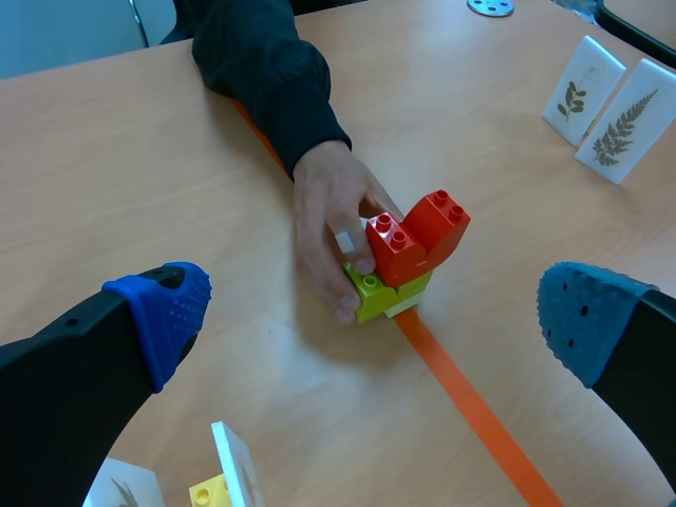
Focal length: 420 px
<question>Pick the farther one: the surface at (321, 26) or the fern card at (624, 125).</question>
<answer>the surface at (321, 26)</answer>
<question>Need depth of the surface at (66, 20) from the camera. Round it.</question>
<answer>33 in</answer>
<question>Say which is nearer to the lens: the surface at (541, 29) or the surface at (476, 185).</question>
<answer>the surface at (476, 185)</answer>
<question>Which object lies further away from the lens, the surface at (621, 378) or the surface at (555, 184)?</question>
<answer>the surface at (555, 184)</answer>
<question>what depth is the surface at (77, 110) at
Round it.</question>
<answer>18 in</answer>
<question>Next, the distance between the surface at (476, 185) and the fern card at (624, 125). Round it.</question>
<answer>6 in</answer>
